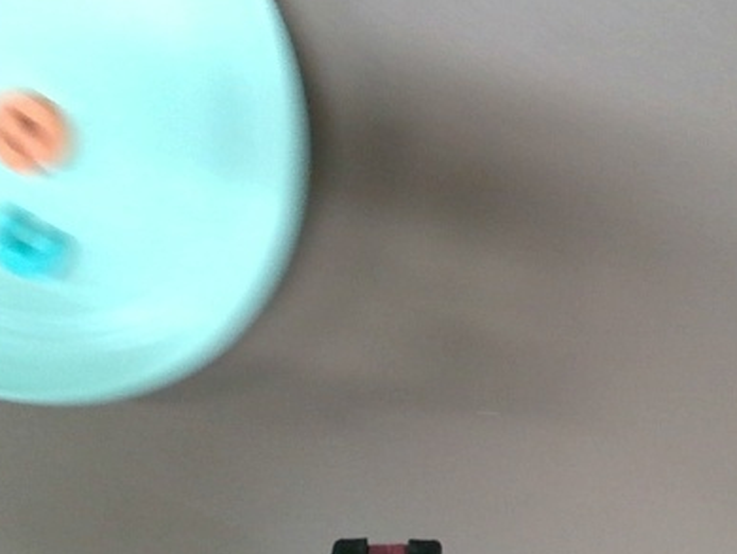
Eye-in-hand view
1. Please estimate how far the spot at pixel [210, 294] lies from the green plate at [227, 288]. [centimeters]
0.7 cm
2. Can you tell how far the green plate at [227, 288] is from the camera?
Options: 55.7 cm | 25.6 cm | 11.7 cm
25.6 cm
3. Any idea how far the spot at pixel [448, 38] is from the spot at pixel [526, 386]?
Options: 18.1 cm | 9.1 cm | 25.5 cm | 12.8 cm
12.8 cm
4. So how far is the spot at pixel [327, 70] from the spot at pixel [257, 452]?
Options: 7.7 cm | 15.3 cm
15.3 cm
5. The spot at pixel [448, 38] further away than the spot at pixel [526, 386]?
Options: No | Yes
No
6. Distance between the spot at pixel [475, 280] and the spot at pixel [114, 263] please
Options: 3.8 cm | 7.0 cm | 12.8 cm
12.8 cm
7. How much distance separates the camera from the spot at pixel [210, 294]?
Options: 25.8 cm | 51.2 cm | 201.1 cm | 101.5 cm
25.8 cm
